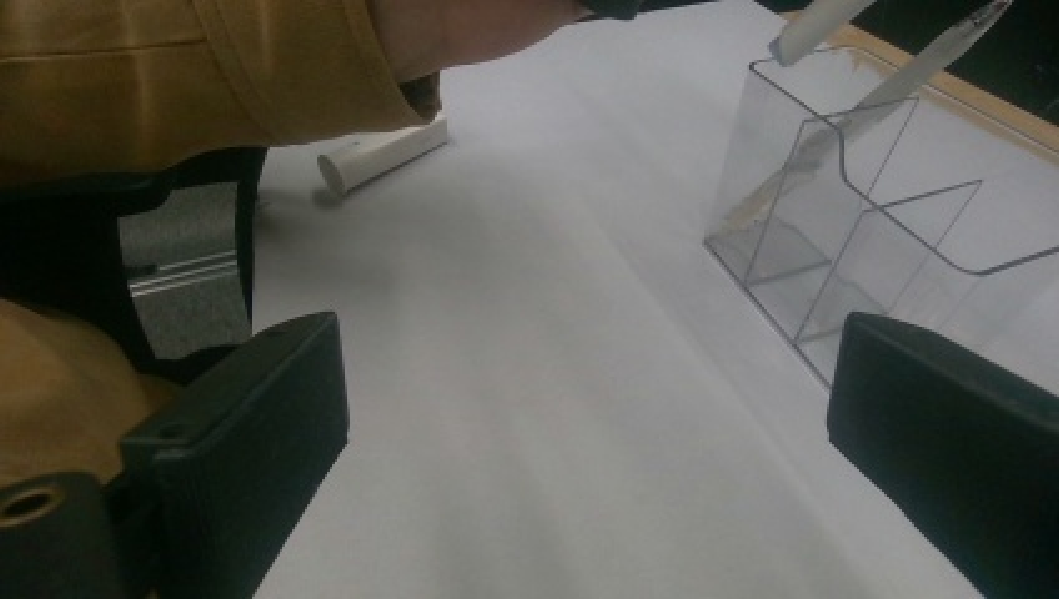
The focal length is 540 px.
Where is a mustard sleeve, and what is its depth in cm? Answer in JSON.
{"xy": [188, 76], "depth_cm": 23.5}
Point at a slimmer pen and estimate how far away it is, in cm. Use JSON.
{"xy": [940, 48], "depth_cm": 21.2}
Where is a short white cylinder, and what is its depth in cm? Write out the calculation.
Pixel: (380, 153)
Edges: (326, 179), (445, 120)
Size in pixels = sqrt((445 - 326)^2 + (179 - 120)^2) = 133 px
Real size: about 9.1 cm
Depth = focal length * real size / size in pixels = 540 * 9.1 / 133 = 36.9 cm
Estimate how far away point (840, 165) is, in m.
0.20
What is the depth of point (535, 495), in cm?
21.0
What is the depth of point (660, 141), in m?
0.39
